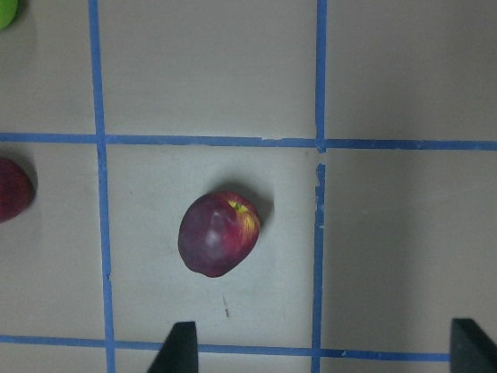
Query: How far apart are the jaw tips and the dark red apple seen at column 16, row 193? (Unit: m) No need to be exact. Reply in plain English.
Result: The Euclidean distance from the gripper fingertips to the dark red apple seen at column 16, row 193 is 0.41 m.
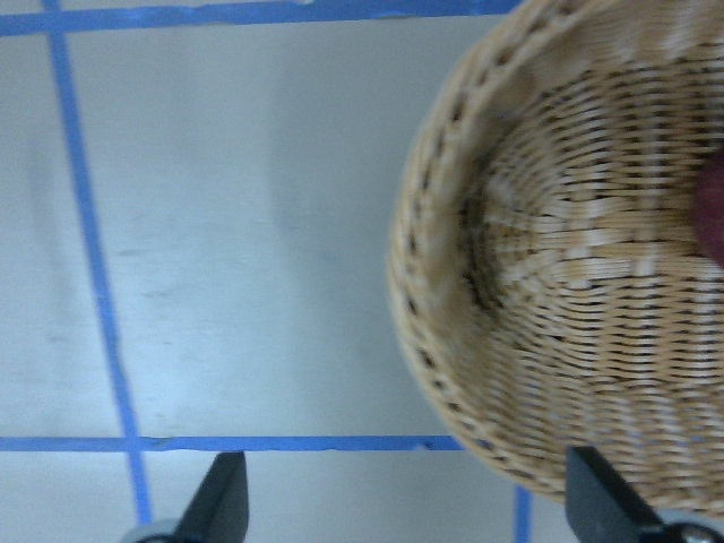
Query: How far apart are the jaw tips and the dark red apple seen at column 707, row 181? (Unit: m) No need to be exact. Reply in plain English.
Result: The Euclidean distance from the gripper fingertips to the dark red apple seen at column 707, row 181 is 0.20 m.
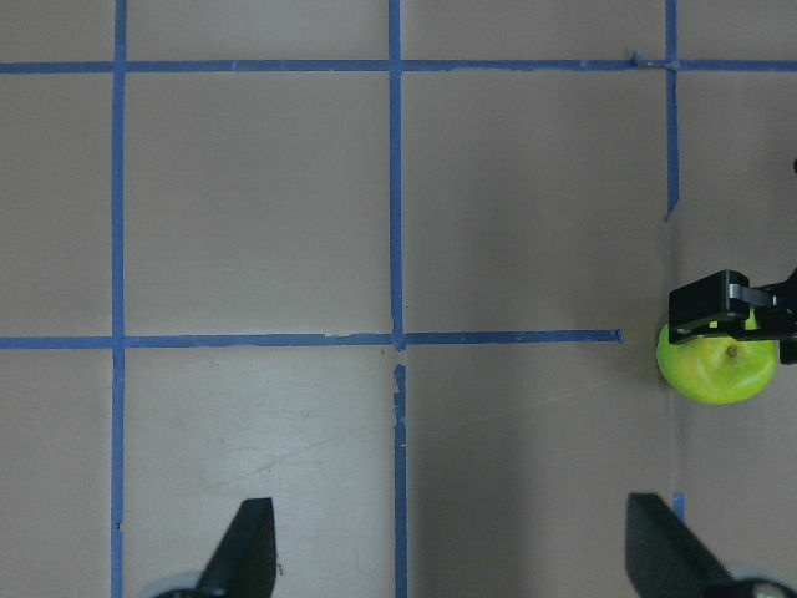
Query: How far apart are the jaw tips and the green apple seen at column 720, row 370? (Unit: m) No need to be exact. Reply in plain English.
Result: The Euclidean distance from the gripper fingertips to the green apple seen at column 720, row 370 is 0.36 m.
